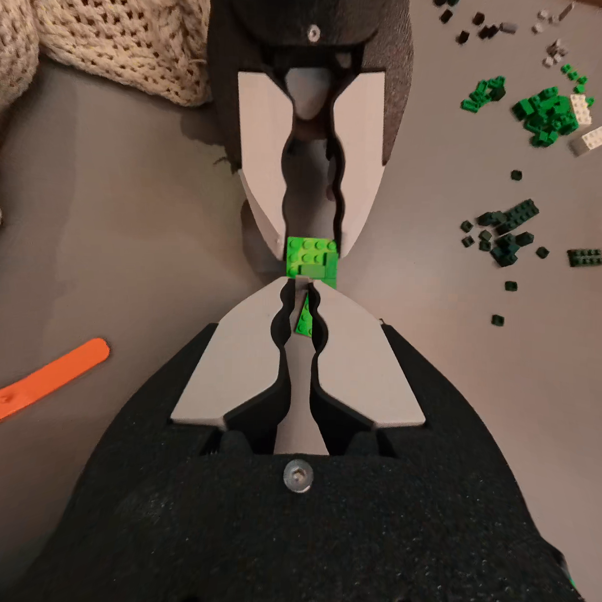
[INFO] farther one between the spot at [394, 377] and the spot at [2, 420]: the spot at [2, 420]
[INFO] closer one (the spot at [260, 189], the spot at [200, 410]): the spot at [200, 410]
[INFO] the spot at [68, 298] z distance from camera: 167 millimetres
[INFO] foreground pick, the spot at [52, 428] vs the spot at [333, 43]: the spot at [333, 43]
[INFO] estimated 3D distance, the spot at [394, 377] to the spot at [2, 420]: 217 millimetres
